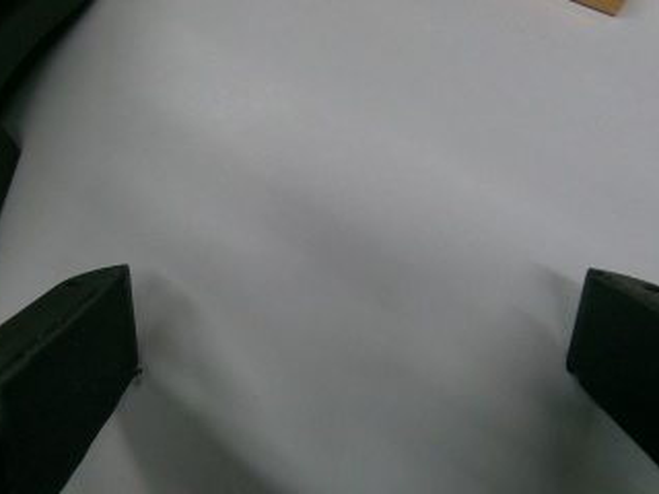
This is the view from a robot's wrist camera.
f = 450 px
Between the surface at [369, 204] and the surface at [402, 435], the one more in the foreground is the surface at [402, 435].
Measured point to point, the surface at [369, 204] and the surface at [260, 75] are 6.0cm apart.
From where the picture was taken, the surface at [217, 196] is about 13.3cm away.
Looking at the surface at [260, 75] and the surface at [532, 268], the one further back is the surface at [260, 75].
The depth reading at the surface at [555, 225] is 13.1cm.
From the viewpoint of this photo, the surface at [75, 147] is 13.9cm away.
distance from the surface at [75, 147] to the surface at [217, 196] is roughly 5.1cm
